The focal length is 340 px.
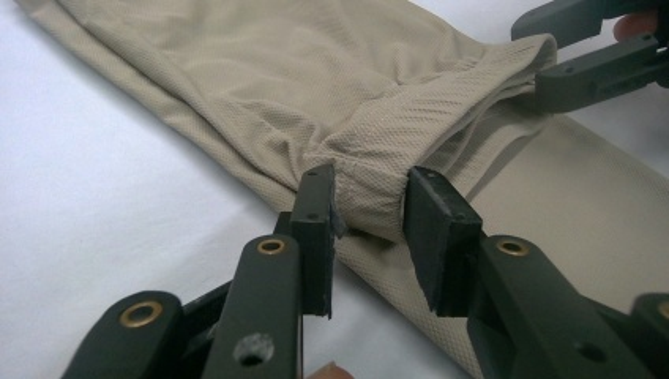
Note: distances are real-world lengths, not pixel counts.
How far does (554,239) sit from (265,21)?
0.183 m

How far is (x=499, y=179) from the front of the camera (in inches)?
5.94

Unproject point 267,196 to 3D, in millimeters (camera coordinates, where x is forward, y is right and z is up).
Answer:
(126, -25, -3)

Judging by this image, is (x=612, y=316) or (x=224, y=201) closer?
(x=612, y=316)

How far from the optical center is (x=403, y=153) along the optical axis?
0.100 metres

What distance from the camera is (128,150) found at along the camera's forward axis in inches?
5.57

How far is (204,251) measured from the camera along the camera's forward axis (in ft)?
0.397

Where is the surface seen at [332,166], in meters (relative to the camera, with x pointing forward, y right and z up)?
(0.107, -0.001, 0.007)

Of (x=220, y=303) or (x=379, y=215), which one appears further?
(x=379, y=215)

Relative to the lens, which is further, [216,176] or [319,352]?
[216,176]

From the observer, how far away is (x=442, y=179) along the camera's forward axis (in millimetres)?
92

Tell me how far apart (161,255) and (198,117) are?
61 mm

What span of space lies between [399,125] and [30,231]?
130 millimetres

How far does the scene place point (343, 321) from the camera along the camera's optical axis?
4.44 inches

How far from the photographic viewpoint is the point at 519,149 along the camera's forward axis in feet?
0.541

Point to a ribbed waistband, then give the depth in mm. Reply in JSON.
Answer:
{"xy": [441, 119], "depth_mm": 106}

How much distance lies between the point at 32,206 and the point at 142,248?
0.045 meters

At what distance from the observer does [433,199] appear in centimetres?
8.2
